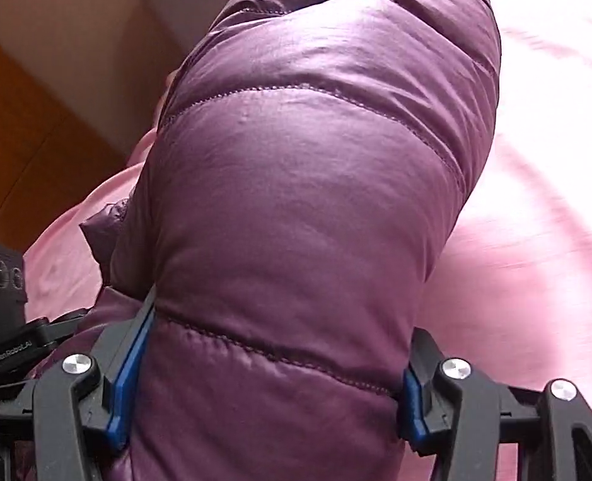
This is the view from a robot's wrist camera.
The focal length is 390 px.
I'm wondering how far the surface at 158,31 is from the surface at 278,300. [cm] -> Approximately 152.0 centimeters
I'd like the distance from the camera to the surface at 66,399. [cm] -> Approximately 6.6 centimeters
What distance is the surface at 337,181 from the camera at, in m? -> Approximately 0.092 meters
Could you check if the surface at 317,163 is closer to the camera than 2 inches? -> No
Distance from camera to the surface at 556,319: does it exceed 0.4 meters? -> No
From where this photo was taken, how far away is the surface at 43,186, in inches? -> Approximately 53.1 inches
